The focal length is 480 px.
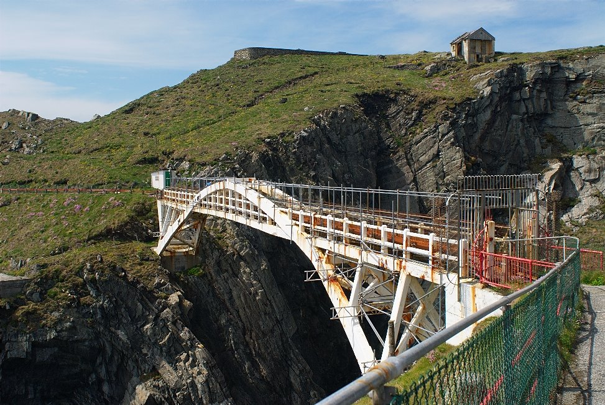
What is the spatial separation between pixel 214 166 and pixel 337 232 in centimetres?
2556

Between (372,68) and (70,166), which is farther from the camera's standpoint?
(372,68)

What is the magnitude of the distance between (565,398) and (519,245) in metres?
6.32

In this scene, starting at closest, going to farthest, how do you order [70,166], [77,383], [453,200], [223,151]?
[453,200], [77,383], [223,151], [70,166]

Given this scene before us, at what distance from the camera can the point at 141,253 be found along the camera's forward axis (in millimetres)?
27688

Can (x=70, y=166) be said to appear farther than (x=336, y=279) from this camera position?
Yes

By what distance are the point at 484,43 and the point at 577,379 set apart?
66425 millimetres

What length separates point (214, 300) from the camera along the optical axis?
90.5ft

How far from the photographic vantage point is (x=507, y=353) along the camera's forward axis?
5.45 metres

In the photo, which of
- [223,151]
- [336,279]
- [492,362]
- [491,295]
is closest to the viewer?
[492,362]

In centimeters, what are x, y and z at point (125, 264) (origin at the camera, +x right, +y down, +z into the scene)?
(-956, 335, 2597)

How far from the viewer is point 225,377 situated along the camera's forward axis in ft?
79.2

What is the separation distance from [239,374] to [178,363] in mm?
4090

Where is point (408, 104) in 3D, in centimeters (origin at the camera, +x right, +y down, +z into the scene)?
(1208, -1126, 5481)

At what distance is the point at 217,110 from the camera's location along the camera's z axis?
58375 mm

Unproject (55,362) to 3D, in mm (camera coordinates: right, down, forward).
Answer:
(-10895, 7067, 21172)

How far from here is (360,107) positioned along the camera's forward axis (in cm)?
5216

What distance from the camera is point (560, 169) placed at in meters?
52.0

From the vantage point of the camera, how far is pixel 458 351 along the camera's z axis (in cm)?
421

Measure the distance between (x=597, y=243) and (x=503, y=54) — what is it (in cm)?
3506

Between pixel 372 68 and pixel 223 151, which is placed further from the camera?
pixel 372 68

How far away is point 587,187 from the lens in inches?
2009

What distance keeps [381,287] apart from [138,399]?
1356cm
